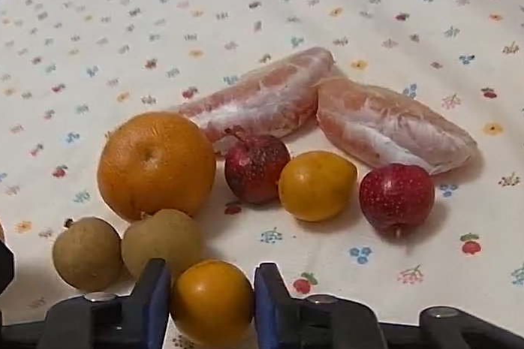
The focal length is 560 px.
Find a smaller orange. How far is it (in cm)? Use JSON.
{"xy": [210, 299], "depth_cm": 12.5}
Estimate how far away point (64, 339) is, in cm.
8.0
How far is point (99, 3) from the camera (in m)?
0.40
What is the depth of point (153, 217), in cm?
18.6
